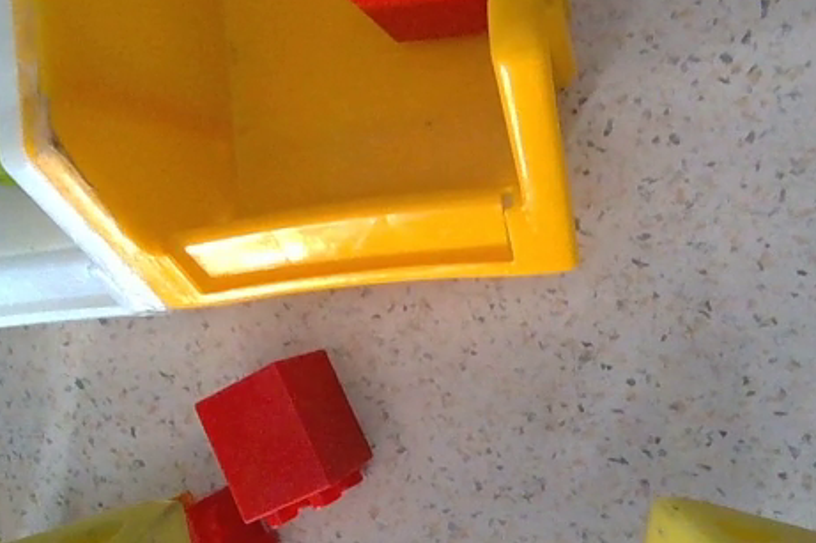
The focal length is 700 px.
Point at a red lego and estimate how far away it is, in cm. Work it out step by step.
Position in the image: (282, 428)
Opposite edges: (256, 373), (317, 507)
Apparent size = sqrt((317 - 256)^2 + (507 - 373)^2) = 147 px
Physical size ≈ 4.2 cm
Depth = focal length * physical size / apparent size = 700 * 4.2 / 147 = 20.0 cm
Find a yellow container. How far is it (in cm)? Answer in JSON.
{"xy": [250, 145], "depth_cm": 22.7}
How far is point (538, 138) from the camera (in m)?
0.139
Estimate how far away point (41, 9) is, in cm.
16.0
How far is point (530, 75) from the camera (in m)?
0.128
